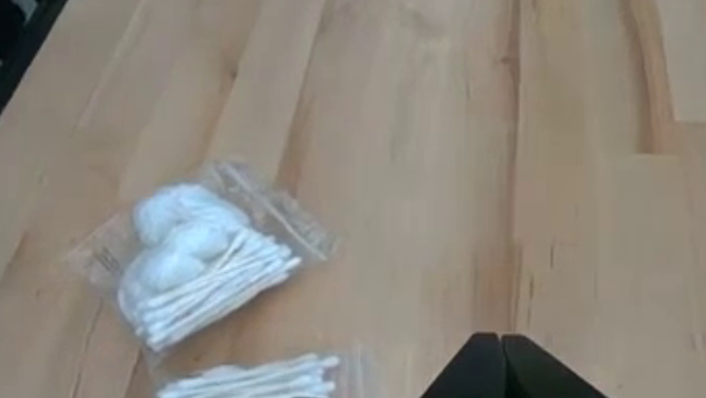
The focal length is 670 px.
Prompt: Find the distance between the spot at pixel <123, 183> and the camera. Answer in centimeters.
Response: 41.7

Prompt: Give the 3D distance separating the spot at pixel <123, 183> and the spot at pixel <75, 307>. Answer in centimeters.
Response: 8.2

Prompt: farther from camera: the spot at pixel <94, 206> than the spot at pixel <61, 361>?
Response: yep

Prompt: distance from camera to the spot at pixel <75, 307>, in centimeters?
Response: 37.0

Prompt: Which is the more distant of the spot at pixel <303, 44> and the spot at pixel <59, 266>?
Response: spot at pixel <303, 44>

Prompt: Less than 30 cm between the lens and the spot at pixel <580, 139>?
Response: nope

